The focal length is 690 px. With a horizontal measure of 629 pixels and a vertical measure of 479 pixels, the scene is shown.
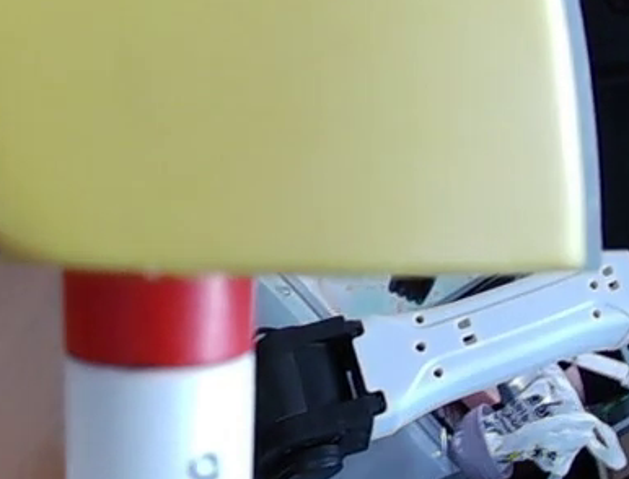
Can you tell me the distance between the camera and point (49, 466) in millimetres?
349

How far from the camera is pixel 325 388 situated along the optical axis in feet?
1.241

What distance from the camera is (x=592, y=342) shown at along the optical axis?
1.298 ft

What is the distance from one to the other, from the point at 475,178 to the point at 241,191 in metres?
0.013

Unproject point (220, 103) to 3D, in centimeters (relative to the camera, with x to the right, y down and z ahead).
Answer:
(-0.4, -0.7, 3.3)

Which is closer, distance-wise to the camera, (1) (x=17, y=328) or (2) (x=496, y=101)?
(2) (x=496, y=101)

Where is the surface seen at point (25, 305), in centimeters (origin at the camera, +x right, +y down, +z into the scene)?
(-17.6, 4.2, 39.7)

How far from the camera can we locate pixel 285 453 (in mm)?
362

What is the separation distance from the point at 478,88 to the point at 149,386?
0.093 feet

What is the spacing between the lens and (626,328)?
392mm

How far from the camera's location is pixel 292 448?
360 millimetres

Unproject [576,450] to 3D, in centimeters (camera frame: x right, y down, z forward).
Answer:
(36.4, 27.9, 83.7)

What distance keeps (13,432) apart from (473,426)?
0.681 metres

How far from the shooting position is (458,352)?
1.281 feet

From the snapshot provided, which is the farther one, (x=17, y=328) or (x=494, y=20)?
(x=17, y=328)

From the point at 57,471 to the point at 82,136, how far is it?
1.221ft

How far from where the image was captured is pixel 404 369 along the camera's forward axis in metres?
0.385

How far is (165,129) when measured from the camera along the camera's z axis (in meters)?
0.032

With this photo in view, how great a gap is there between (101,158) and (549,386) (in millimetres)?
943

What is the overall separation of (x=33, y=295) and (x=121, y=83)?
16.29 inches

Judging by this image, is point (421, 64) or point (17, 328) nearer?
point (421, 64)
